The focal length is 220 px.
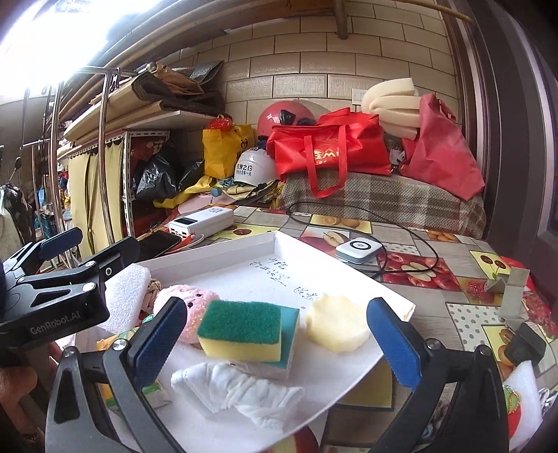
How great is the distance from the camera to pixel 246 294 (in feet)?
0.840

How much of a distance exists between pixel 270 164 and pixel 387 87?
0.533 metres

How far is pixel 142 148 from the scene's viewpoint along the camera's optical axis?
33.93 inches

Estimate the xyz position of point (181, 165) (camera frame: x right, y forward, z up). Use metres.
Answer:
(-0.461, 0.938, 0.345)

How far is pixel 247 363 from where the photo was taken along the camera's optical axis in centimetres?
13.8

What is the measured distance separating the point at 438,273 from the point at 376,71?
93.4cm

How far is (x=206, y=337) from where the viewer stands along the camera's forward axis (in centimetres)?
12.8

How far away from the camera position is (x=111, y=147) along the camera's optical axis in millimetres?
786

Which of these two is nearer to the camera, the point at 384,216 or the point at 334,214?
the point at 384,216

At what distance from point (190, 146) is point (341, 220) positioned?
98.5 centimetres

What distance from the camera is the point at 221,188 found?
0.841 metres

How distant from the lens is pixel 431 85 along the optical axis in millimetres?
618

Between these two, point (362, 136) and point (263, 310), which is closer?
point (263, 310)

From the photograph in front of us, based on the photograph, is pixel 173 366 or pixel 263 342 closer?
pixel 263 342

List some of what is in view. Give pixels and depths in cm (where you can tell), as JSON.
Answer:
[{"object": "black cable", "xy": [437, 256]}, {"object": "crumpled white cloth", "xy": [241, 387], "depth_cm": 11.0}, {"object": "teal-topped box", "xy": [289, 343], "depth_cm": 15.7}, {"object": "pale yellow sponge", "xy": [336, 322], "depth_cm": 18.6}]

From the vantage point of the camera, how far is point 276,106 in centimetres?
73.9

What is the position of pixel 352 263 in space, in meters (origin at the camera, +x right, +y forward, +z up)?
(0.127, 0.341, -0.045)

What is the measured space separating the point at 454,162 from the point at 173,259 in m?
0.737
